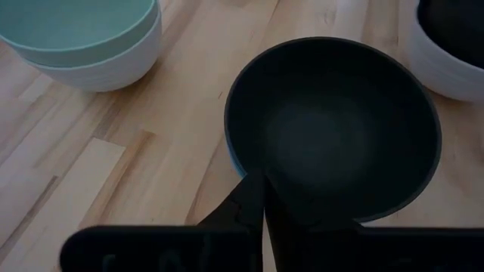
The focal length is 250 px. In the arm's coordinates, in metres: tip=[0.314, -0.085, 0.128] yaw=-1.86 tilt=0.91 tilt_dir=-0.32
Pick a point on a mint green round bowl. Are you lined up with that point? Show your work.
Mint green round bowl: at (64, 33)
Spot straight below the gripper: (249, 238)
Offset right in the picture ≈ -0.216 m
Offset up in the picture ≈ 0.212 m
Picture right, in the arm's axes = (cos(yaw), sin(yaw)) = (cos(-1.86), sin(-1.86)) = (-0.285, -0.958)
Picture up, in the arm's axes = (-sin(yaw), cos(yaw)) = (0.958, -0.285)
Move = offset right · picture right + offset up · picture up = -0.216 · (-0.285, -0.958) + 0.212 · (0.958, -0.285) = (0.265, 0.147) m
Target = tip + move = (0.314, -0.085) + (0.265, 0.147) = (0.579, 0.062) m
Distance to move = √(0.265² + 0.147²) = 0.303 m
Lined up (within 0.02 m)? 0.303 ≥ 0.02, so no
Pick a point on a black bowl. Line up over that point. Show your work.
Black bowl: at (331, 120)
Spot straight below the gripper: (249, 238)
Offset right in the picture ≈ 0.072 m
Offset up in the picture ≈ 0.090 m
Picture right, in the arm's axes = (cos(yaw), sin(yaw)) = (cos(-1.86), sin(-1.86)) = (-0.285, -0.958)
Picture up, in the arm's axes = (-sin(yaw), cos(yaw)) = (0.958, -0.285)
Move = offset right · picture right + offset up · picture up = 0.072 · (-0.285, -0.958) + 0.090 · (0.958, -0.285) = (0.066, -0.095) m
Target = tip + move = (0.314, -0.085) + (0.066, -0.095) = (0.380, -0.180) m
Distance to move = √(0.066² + (-0.095)²) = 0.116 m
Lined up already (within 0.02 m)? 0.116 ≥ 0.02, so no
